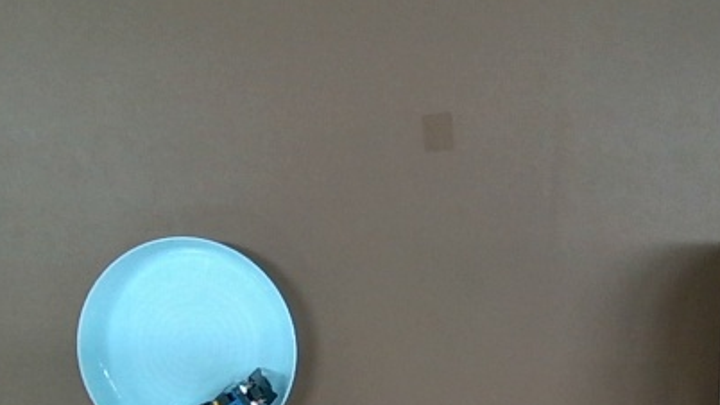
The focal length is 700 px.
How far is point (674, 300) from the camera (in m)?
0.554
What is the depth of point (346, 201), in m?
0.565
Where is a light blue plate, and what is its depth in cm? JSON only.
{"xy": [183, 316], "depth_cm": 57.9}
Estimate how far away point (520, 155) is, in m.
0.552
